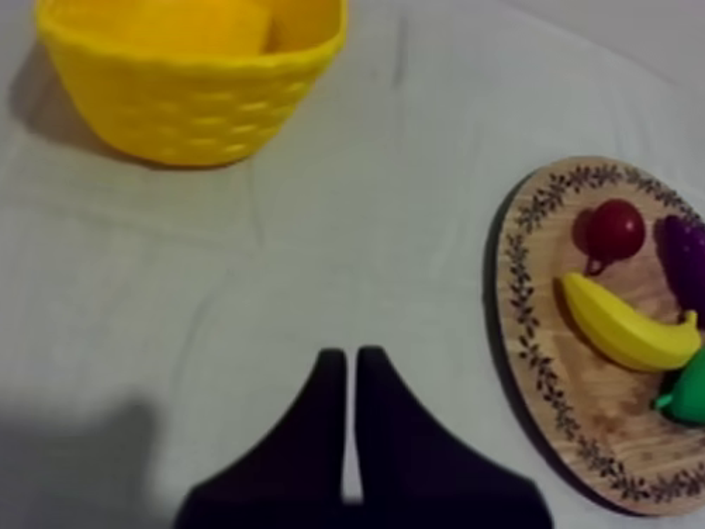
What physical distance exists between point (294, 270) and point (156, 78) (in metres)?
0.154

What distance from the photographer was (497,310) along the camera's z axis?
37.4cm

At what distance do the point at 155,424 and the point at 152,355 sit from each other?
42 mm

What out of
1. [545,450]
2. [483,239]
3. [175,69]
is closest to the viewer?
[175,69]

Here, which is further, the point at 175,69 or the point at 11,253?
the point at 11,253

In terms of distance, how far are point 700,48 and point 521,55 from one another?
0.300 m

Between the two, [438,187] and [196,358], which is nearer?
[196,358]

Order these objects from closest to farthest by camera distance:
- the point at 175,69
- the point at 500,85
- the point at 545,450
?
the point at 175,69
the point at 545,450
the point at 500,85

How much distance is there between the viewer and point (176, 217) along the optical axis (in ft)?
1.155

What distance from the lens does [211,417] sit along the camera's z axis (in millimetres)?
300

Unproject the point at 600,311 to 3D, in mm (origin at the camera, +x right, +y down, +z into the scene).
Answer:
(182, 34, 370)

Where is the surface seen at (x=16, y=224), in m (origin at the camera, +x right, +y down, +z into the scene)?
(-0.227, -0.027, 0.316)

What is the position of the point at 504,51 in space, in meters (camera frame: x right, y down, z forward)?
(0.164, -0.230, 0.540)

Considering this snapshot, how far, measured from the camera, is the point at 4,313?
0.290 metres

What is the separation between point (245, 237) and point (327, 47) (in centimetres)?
13.8

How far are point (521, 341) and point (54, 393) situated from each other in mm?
306

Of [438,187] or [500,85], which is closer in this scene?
[438,187]

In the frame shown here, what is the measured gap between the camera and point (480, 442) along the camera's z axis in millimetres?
335

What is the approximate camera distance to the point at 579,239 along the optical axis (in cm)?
43.5

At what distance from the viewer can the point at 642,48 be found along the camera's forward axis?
608mm

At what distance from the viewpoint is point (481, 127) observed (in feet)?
1.546

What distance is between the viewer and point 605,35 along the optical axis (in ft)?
1.990

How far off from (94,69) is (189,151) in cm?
9.2
